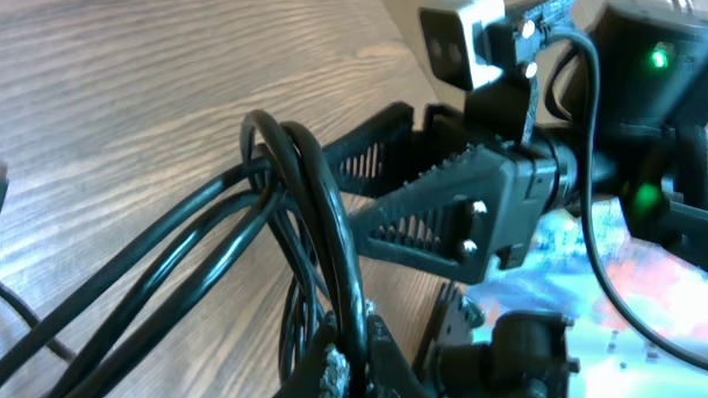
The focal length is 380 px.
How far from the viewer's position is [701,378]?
12.15 inches

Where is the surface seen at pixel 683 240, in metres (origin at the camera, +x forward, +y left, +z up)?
(0.212, -0.190, -0.024)

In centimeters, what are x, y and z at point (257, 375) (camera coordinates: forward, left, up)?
(30.5, 7.8, -14.2)

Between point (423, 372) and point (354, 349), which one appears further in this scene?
point (423, 372)

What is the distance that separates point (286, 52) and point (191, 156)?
8.77 inches

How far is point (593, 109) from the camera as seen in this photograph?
20.1 centimetres

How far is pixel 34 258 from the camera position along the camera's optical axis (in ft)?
0.740

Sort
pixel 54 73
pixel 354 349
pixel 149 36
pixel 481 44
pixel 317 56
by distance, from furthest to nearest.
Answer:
pixel 317 56 > pixel 149 36 > pixel 54 73 > pixel 481 44 > pixel 354 349

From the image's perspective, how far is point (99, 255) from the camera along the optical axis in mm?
251

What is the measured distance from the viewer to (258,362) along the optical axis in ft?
1.017

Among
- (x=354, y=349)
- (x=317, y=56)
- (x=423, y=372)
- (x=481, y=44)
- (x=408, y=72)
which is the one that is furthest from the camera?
(x=408, y=72)

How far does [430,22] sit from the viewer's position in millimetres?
190

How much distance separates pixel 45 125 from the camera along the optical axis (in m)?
0.254

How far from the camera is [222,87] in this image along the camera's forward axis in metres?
0.382

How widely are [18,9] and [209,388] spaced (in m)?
0.299

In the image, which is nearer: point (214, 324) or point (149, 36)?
point (214, 324)

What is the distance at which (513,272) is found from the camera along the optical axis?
0.995m

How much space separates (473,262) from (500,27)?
10.9 centimetres

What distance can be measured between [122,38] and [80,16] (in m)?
0.030

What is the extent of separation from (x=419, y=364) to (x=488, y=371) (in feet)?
0.312

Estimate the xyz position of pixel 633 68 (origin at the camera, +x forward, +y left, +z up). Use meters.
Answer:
(0.194, -0.147, 0.069)

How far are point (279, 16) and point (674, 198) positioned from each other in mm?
469

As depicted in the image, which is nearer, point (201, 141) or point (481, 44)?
point (481, 44)
